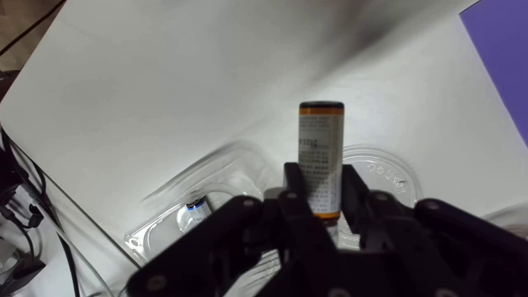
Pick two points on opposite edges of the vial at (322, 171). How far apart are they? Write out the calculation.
True size ≈ 2.0 cm
Edges: (302, 171), (341, 172)
Size in pixels = √((341 - 302)² + (172 - 171)²) = 39 px
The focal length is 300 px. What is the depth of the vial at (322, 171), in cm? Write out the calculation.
Depth = focal length · true size / size in pixels = 300 · 2.0 / 39 = 15.4 cm
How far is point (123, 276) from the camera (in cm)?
51.7
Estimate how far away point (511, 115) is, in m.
0.273
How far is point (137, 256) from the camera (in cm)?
48.5
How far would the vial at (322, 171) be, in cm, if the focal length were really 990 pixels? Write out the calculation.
Depth = focal length · true size / size in pixels = 990 · 2.0 / 39 = 50.8 cm
